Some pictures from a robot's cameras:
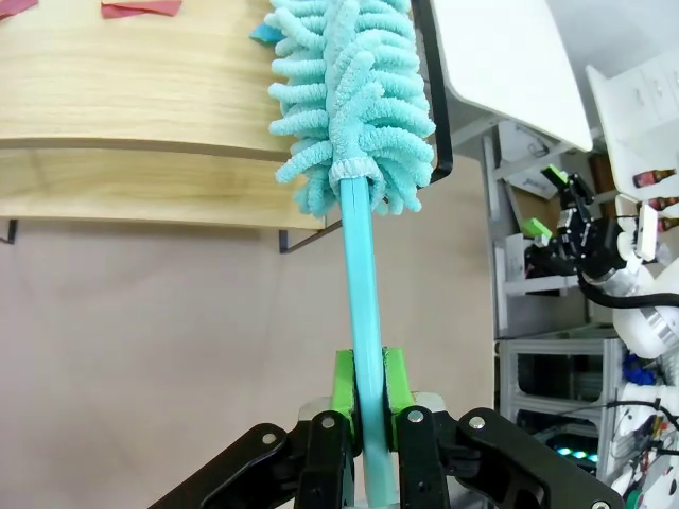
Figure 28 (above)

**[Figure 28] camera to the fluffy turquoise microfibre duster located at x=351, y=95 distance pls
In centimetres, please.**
12.6 centimetres

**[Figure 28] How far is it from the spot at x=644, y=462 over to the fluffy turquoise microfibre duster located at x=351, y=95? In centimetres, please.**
215.4 centimetres

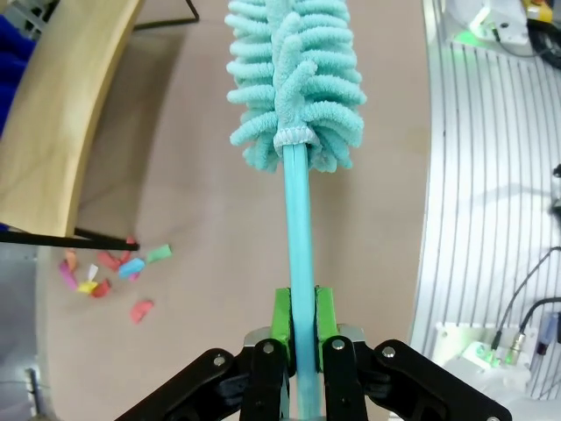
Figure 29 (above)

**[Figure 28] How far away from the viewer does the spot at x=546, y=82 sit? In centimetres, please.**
95.8 centimetres

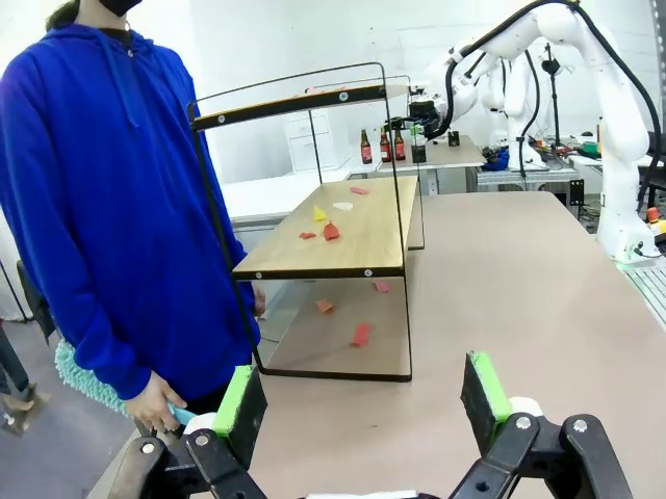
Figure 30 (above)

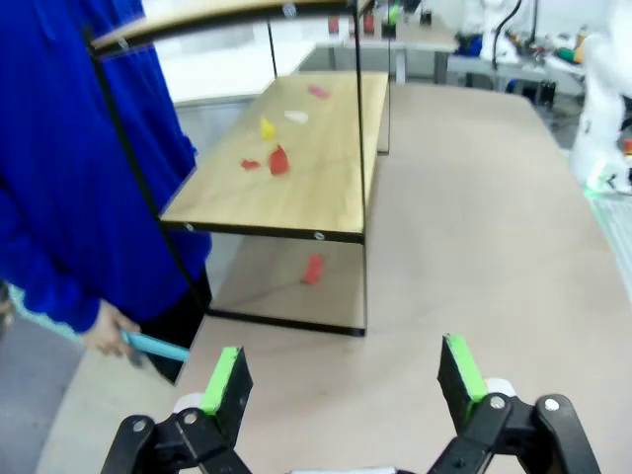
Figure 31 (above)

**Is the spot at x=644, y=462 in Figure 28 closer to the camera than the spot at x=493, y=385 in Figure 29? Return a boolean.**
false

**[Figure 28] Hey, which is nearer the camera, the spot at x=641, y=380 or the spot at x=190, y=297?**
the spot at x=190, y=297

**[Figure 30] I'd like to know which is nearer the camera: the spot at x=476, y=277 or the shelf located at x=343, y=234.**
the shelf located at x=343, y=234

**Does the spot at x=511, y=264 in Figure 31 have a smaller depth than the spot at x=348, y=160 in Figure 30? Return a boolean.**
true

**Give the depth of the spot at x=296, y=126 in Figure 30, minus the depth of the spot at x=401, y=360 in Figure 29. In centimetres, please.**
207.9 centimetres

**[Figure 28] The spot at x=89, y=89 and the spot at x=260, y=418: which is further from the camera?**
the spot at x=260, y=418

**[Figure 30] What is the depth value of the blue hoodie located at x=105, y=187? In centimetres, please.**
49.4 centimetres

